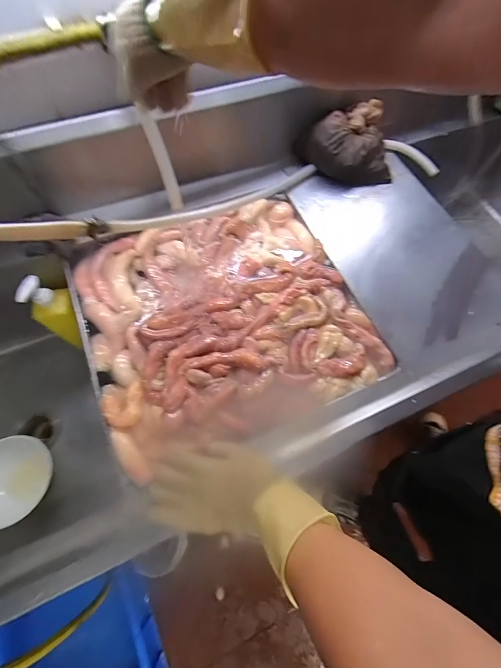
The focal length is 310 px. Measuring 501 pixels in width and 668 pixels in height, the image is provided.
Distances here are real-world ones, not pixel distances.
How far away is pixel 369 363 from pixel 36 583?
58.6cm

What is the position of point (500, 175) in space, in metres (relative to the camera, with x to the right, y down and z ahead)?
(0.807, -0.511, 1.007)

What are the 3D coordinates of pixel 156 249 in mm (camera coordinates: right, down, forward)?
(-198, -177, 659)

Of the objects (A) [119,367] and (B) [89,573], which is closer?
(B) [89,573]

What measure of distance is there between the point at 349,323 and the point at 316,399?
163 millimetres

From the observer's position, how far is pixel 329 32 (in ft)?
0.70

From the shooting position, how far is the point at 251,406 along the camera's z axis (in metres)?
0.54

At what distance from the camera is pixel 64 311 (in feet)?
2.18

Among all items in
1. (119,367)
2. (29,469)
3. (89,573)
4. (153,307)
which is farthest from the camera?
(29,469)

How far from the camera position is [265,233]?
27.03 inches

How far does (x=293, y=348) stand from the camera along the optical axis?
56.7 centimetres

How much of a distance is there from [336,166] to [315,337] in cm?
42.7

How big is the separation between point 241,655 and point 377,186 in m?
1.45

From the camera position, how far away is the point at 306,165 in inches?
30.06

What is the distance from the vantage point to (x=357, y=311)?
607 millimetres

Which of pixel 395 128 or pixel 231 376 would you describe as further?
pixel 395 128

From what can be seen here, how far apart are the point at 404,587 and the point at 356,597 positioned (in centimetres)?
4.3

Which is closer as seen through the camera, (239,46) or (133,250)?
(239,46)

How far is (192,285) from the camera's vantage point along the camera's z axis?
0.63 m

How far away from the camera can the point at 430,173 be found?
2.801 feet

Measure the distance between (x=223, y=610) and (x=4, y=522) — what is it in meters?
0.78

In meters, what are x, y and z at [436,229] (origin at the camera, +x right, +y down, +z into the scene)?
(0.418, -0.235, 0.701)

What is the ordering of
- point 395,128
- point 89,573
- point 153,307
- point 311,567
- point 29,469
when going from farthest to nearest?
point 395,128 → point 29,469 → point 153,307 → point 89,573 → point 311,567
